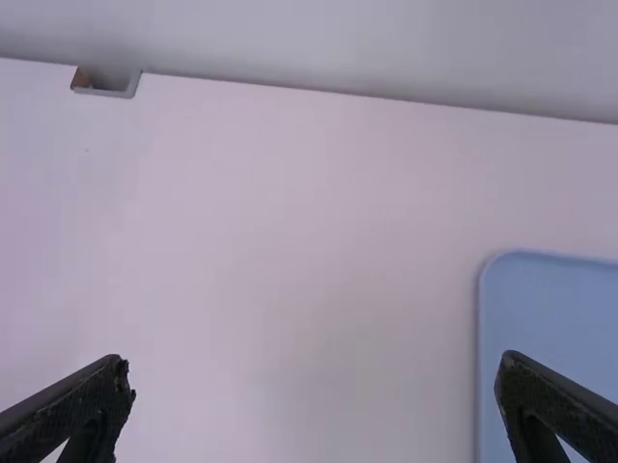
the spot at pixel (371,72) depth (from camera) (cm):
36.1
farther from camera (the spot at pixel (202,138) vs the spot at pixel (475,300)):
spot at pixel (202,138)
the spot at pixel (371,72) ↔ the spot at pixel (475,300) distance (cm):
22.9
